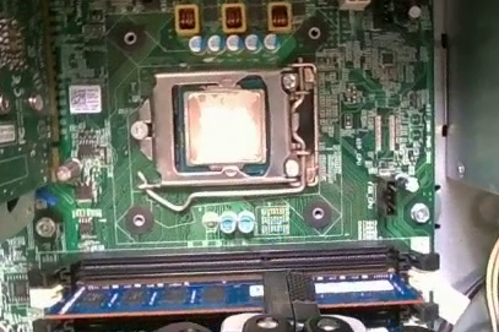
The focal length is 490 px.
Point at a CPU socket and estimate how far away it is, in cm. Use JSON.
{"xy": [217, 131], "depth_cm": 19.5}
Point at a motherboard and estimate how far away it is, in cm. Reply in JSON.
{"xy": [185, 27], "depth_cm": 19.4}
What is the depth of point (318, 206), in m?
0.204
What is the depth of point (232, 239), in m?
0.205
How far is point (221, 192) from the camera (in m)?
0.199
